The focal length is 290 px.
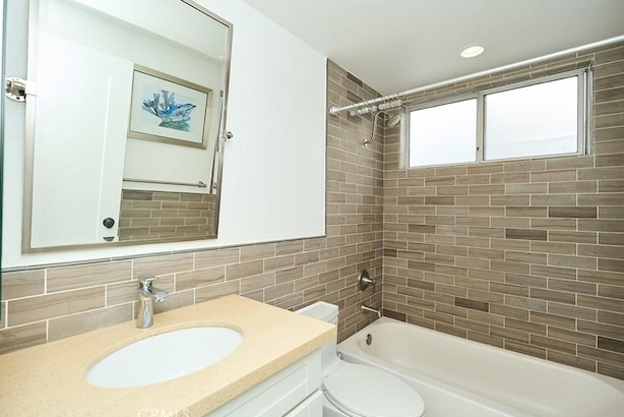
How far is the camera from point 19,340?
865mm

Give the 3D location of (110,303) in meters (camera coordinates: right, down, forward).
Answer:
(-0.72, 0.34, 1.04)

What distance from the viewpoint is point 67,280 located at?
37.7 inches

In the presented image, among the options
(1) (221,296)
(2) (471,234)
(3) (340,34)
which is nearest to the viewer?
(1) (221,296)

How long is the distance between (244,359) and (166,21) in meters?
1.31

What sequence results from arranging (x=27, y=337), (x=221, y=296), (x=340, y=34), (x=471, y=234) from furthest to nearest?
(x=471, y=234), (x=340, y=34), (x=221, y=296), (x=27, y=337)

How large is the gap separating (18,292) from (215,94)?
100 centimetres

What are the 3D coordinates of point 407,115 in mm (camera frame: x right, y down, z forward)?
(886, -867, 2711)

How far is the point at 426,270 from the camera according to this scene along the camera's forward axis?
2452mm

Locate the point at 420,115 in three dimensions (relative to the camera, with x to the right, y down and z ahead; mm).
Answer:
(991, -851, 2661)

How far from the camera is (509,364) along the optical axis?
2.01m

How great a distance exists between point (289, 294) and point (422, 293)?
1304 mm

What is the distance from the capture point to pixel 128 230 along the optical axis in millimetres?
1102

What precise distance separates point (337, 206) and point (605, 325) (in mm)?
1797

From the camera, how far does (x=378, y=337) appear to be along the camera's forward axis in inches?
95.3

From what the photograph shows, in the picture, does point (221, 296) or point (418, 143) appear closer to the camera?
point (221, 296)

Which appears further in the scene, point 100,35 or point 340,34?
point 340,34

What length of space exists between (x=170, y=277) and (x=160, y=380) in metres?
0.38

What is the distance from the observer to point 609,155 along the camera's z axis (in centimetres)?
176

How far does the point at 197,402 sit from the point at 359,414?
1.00 m

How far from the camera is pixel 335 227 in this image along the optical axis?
2115 millimetres

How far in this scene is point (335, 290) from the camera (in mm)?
2114

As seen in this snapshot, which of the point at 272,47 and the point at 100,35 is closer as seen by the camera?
the point at 100,35
